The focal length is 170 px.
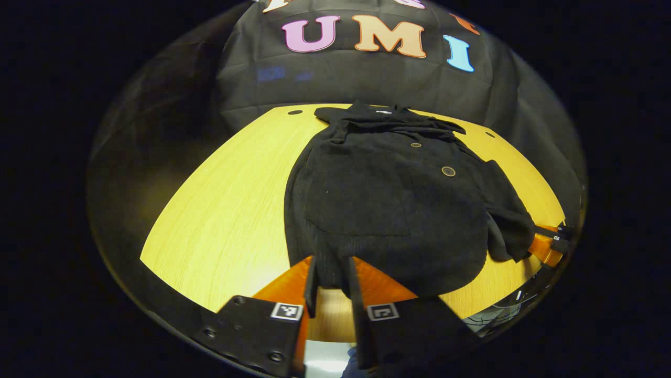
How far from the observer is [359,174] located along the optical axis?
0.210m

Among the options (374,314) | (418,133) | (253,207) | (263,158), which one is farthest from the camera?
(418,133)

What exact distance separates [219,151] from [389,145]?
0.369 meters

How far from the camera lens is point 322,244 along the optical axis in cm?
13.8

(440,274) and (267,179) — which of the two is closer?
(440,274)

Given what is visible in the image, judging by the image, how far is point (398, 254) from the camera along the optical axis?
12.8cm

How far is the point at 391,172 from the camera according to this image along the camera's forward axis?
21.1cm

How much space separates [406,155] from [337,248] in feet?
0.650

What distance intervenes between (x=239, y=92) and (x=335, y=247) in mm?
982

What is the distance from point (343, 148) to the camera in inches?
9.98

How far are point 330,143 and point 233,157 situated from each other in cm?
19.6

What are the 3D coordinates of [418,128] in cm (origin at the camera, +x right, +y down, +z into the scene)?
(18.7, -15.8, 31.4)

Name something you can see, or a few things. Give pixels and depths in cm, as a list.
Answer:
- yellow wooden table [220, 210]: 17.6 cm
- black buttoned cardigan [388, 205]: 17.1 cm
- black cloth wall [367, 79]: 59.6 cm

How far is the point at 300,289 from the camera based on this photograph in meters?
0.082

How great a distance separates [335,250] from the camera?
136 mm

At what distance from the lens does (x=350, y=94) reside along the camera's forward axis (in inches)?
26.30

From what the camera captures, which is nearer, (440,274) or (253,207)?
(440,274)

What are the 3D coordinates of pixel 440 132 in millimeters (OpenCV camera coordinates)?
(244, -153, 305)
